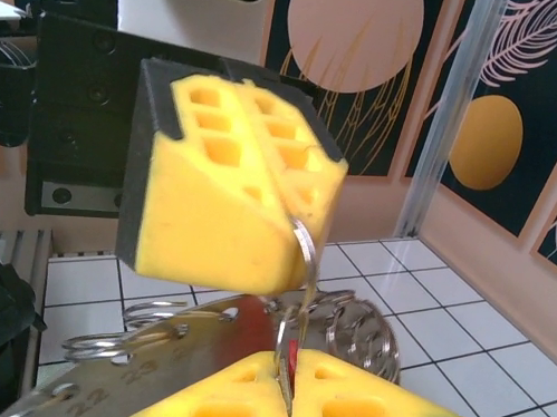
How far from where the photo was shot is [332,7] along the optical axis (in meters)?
0.71

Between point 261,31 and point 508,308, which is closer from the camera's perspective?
point 261,31

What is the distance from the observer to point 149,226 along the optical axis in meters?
0.10

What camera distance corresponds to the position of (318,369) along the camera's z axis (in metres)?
0.08

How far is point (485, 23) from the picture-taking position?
0.79 metres

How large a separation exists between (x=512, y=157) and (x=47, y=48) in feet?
2.65

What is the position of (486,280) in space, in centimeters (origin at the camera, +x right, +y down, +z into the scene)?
(39.1, 13.6, 82.4)

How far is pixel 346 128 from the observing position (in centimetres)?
83.0

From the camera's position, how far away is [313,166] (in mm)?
113

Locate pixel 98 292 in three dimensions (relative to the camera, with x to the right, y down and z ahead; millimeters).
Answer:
(-253, 119, 618)

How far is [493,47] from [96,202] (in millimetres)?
844

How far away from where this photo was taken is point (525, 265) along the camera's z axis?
29.56 inches

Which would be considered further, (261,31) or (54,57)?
(261,31)

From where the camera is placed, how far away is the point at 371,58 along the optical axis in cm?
77.8

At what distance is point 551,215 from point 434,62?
0.34 metres

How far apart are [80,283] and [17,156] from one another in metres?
0.21

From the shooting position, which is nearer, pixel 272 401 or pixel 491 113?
pixel 272 401

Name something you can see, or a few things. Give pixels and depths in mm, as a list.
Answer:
- keys (286, 357): 85 mm
